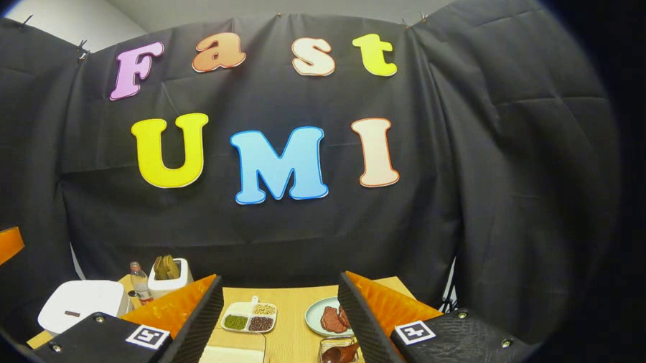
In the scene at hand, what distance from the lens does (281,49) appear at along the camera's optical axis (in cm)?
83.7

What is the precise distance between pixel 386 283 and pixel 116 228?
1108 millimetres

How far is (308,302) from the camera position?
25.38 inches

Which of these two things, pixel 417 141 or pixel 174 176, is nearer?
pixel 174 176

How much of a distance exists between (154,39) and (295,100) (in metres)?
0.808

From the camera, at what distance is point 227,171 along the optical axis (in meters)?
0.786

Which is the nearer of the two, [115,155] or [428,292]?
[115,155]

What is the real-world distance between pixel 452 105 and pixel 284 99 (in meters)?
0.738

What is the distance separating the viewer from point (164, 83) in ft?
2.316

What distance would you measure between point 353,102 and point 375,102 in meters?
0.098

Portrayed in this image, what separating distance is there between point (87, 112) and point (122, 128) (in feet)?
0.935

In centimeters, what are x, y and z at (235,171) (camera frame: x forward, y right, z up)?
(79.4, -31.3, 4.3)

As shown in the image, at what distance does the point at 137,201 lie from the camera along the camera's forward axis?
2.241 ft

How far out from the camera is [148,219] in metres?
0.698

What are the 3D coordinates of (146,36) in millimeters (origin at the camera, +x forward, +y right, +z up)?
(663, -814, 838)

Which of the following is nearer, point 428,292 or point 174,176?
point 174,176

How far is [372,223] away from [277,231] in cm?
36.4

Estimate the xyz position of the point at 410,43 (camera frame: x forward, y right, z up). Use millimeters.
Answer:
(967, 515, 819)

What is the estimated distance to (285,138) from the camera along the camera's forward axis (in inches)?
32.71

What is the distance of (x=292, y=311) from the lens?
0.592 metres

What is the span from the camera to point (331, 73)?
0.880 metres
